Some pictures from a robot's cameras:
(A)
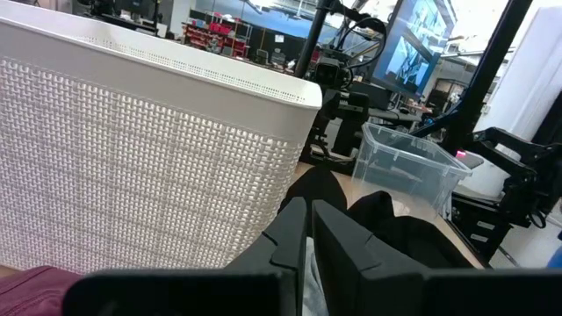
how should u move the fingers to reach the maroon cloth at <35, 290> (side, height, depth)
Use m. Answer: Left by 0.203 m, down by 0.114 m, forward by 0.074 m
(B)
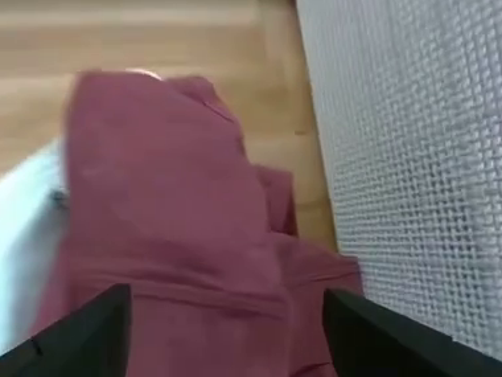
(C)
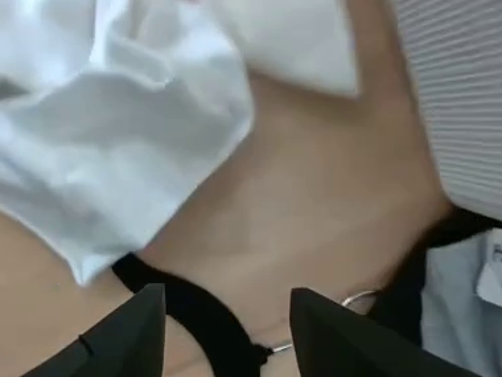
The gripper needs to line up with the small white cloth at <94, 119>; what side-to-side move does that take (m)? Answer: Left by 0.050 m
